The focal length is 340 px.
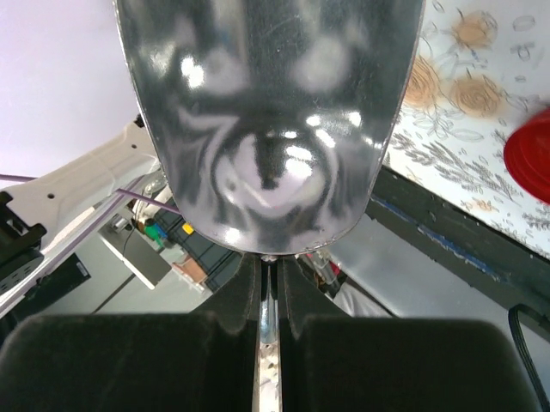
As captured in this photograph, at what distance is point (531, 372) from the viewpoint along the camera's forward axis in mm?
267

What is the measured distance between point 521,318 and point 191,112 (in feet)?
1.277

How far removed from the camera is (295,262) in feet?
0.395

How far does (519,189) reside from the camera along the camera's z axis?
212mm

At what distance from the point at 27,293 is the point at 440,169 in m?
0.955

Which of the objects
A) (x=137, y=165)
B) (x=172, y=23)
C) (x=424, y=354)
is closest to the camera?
(x=424, y=354)

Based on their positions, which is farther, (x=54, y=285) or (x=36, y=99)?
(x=54, y=285)

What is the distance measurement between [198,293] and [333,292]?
2020 mm

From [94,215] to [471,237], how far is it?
0.799 metres

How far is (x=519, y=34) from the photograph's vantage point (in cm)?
14.6

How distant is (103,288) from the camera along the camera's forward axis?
3.222 meters

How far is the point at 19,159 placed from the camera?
2.211 feet

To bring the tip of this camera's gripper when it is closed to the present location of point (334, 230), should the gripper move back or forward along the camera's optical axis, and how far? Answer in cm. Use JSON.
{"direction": "back", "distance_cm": 4.1}

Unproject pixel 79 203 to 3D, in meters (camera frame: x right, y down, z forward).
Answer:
(-0.234, -0.007, 0.401)

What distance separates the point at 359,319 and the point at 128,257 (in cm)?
111.3

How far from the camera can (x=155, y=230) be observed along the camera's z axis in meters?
2.991

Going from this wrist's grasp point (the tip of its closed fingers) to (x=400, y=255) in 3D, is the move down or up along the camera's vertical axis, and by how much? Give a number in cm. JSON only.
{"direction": "down", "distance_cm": 4.4}

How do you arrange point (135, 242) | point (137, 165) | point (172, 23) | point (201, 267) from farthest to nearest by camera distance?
1. point (201, 267)
2. point (135, 242)
3. point (137, 165)
4. point (172, 23)

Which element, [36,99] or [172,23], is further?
[36,99]

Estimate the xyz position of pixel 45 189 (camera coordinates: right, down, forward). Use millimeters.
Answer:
(-260, -23, 377)

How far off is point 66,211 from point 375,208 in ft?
1.188

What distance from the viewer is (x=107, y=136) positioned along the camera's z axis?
2.540ft

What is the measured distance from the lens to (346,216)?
0.105 metres

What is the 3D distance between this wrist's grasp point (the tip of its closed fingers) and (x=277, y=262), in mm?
29

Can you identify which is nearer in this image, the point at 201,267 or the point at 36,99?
the point at 36,99

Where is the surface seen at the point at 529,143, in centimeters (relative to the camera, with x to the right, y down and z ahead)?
(13.2, -3.4, 17.3)

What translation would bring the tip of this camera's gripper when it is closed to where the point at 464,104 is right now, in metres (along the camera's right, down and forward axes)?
(0.112, -0.081, 0.046)
